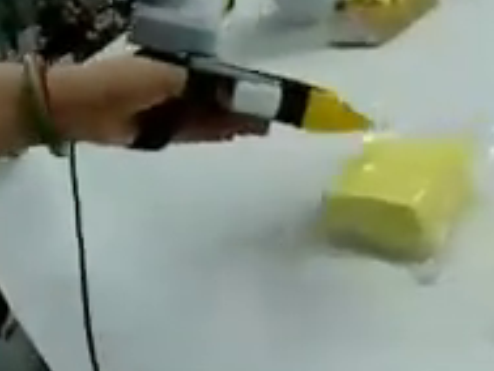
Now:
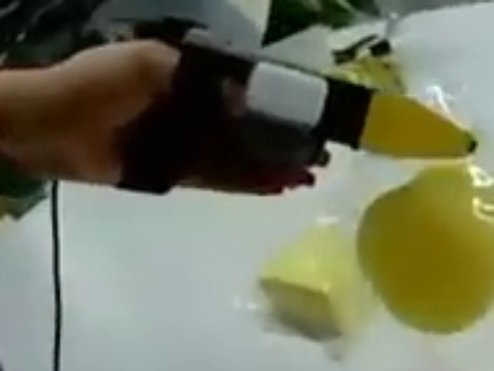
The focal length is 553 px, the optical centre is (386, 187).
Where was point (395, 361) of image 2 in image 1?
[487, 281]
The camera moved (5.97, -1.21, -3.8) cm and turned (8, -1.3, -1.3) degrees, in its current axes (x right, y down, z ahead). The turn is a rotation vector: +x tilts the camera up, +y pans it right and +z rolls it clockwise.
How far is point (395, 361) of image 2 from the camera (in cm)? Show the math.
Same point in image 1: (487, 281)
Lens distortion: too large to triangulate
Depth ≈ 35.1 cm
